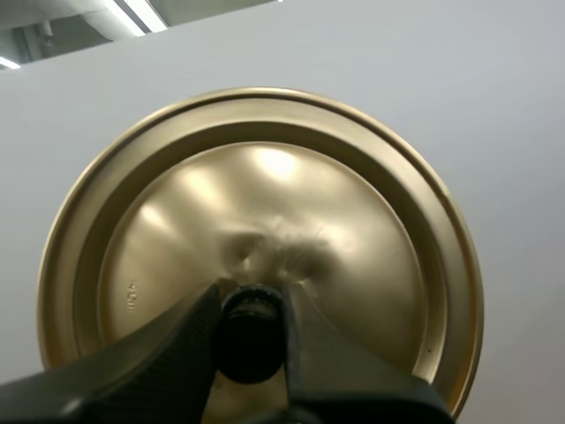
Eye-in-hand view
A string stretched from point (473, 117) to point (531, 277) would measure 22 cm.
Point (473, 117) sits 46 cm from the camera.
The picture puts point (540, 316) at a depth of 45 cm.
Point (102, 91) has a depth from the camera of 51 cm.
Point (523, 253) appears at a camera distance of 44 cm.
